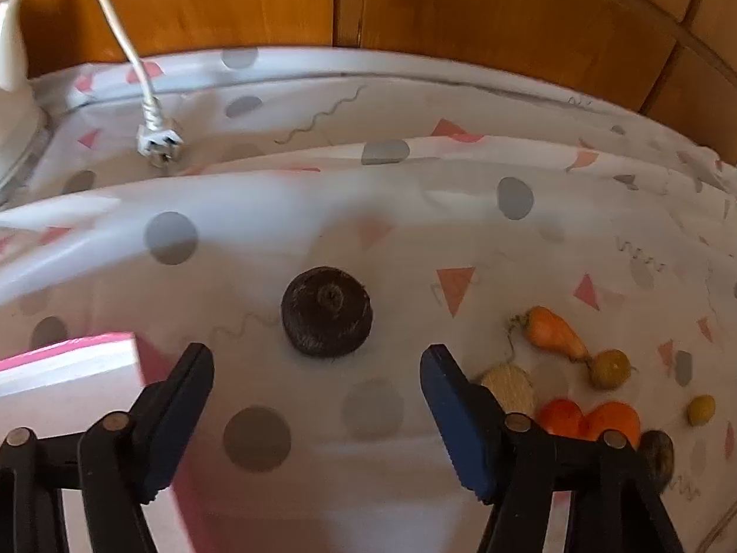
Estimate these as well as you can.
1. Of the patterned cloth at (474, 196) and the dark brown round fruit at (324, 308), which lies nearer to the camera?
That's the dark brown round fruit.
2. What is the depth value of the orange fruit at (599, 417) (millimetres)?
That's 130 millimetres.
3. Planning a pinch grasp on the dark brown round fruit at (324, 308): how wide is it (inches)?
Probably around 1.6 inches.
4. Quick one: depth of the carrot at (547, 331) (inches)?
I'd say 6.6 inches.
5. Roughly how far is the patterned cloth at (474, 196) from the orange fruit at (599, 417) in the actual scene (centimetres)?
About 15.8 centimetres apart.
